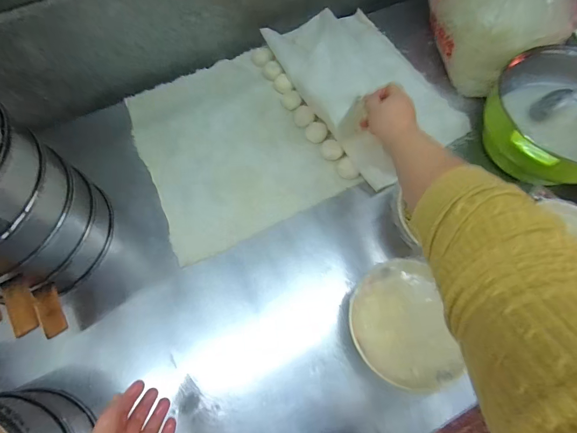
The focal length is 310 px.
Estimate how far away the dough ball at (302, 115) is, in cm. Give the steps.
Endpoints: (294, 122), (312, 109)
Physical span ≈ 4.5 cm
Span in the image = √((312 − 294)² + (122 − 109)²) = 22 px
Depth = focal length × physical span ÷ span in the image = 310 × 4.5 ÷ 22 = 63.4 cm
